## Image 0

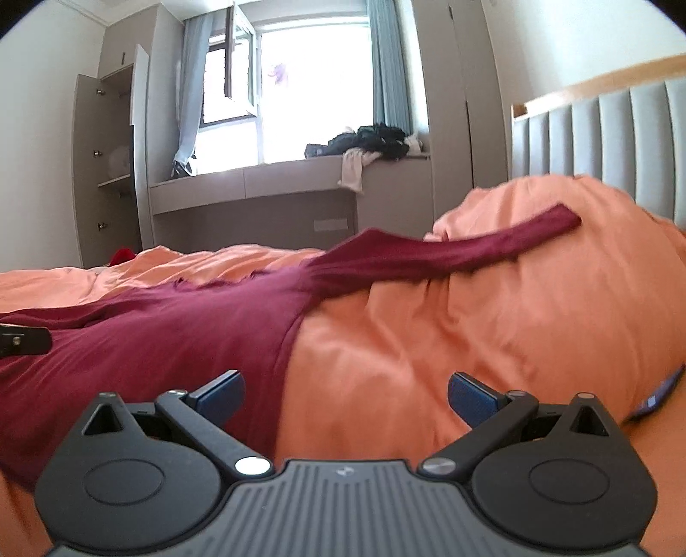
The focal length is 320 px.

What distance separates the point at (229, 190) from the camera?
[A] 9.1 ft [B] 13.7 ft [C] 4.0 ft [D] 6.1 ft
[D] 6.1 ft
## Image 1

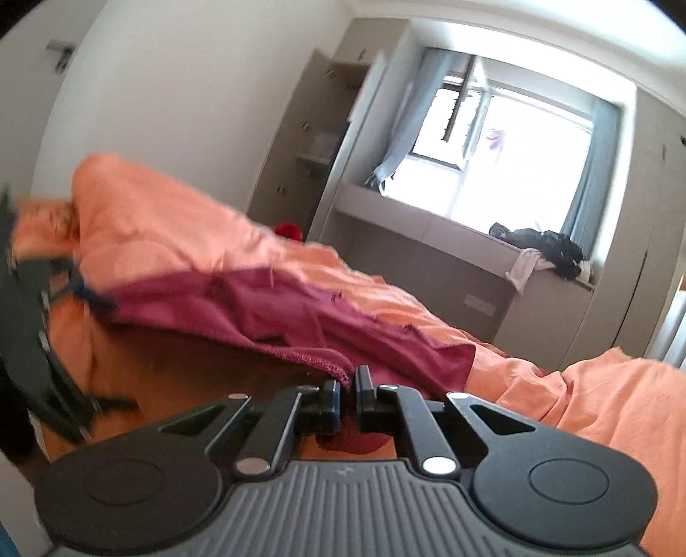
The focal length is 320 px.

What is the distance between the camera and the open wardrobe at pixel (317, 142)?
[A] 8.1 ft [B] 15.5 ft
[A] 8.1 ft
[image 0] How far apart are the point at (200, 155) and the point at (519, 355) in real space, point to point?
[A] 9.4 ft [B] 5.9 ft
[A] 9.4 ft
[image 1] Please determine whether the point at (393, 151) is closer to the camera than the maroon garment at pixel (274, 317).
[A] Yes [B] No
[B] No
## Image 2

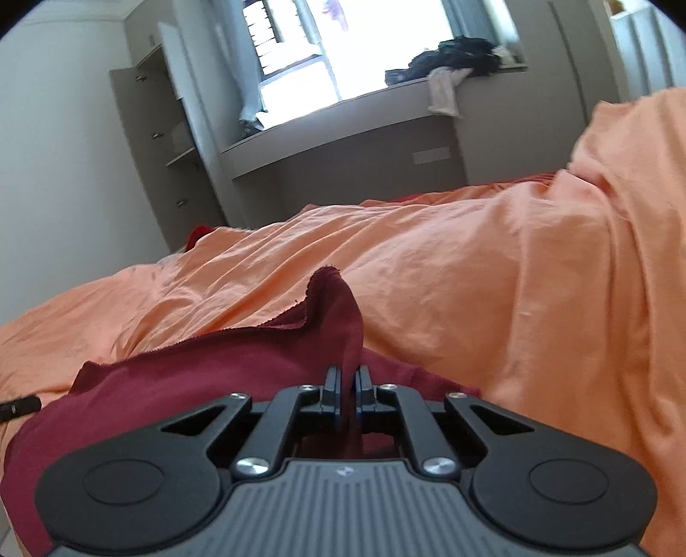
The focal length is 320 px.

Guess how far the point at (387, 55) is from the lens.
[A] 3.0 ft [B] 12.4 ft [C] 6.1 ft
[C] 6.1 ft
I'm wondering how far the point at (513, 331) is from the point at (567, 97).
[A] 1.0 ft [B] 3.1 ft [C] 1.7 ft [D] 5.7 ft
[D] 5.7 ft
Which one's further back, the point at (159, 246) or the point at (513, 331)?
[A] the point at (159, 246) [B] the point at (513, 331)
[A] the point at (159, 246)
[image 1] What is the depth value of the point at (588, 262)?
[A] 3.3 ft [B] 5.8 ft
[B] 5.8 ft
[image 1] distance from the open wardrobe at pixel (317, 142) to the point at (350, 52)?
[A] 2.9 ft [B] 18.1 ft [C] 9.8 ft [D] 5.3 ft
[A] 2.9 ft
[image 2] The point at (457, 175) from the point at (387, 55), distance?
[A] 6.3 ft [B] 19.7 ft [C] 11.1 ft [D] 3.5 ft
[D] 3.5 ft
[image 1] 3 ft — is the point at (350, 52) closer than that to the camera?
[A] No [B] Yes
[A] No
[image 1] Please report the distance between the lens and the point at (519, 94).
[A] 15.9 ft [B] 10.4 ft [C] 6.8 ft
[C] 6.8 ft
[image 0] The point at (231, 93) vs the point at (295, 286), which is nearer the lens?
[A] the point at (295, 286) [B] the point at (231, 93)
[A] the point at (295, 286)
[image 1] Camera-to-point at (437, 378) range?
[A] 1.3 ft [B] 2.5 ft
[A] 1.3 ft
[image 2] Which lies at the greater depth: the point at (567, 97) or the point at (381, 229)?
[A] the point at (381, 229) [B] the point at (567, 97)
[B] the point at (567, 97)
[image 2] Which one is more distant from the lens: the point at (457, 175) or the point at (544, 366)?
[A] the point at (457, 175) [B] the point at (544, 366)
[A] the point at (457, 175)
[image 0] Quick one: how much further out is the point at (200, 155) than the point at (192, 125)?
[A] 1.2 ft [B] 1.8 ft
[A] 1.2 ft
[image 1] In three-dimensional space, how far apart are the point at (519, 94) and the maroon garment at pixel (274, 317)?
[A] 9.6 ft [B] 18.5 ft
[A] 9.6 ft
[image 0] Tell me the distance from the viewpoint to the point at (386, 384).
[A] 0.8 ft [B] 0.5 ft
[A] 0.8 ft
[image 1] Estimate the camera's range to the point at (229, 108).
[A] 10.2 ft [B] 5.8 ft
[B] 5.8 ft
